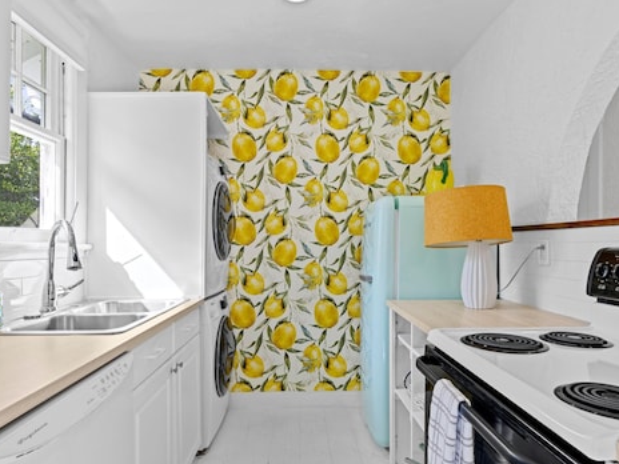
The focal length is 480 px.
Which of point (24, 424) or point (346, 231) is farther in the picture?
point (346, 231)

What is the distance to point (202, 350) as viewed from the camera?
2.69m

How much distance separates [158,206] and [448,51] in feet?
6.91

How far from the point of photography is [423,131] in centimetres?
357

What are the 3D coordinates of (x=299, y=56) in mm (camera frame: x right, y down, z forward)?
(-69, -1193, 3267)

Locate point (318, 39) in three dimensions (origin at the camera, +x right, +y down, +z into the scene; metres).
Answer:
(0.05, -1.20, 2.99)

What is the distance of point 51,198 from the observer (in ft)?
8.13

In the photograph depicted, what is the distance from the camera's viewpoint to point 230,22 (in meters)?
2.76

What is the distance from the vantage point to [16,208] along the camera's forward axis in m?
2.19

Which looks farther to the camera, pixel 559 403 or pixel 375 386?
pixel 375 386

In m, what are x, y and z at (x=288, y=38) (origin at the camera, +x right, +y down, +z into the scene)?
(-0.13, -1.20, 2.97)

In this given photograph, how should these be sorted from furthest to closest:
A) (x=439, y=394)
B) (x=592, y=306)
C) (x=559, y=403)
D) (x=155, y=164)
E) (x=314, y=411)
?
(x=314, y=411) > (x=155, y=164) > (x=592, y=306) > (x=439, y=394) > (x=559, y=403)

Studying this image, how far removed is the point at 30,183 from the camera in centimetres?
233

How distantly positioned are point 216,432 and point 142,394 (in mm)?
1429

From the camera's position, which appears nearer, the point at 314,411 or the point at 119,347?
the point at 119,347

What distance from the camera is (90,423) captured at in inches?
49.3

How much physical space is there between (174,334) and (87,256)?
2.80 ft

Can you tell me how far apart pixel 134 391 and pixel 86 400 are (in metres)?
0.43

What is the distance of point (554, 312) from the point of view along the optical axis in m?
2.04

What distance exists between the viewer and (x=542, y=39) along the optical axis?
2254 millimetres

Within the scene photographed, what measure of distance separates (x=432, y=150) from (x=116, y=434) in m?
2.87

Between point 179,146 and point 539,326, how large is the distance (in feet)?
6.47

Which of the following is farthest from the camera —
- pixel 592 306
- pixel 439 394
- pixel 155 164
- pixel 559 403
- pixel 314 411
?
pixel 314 411
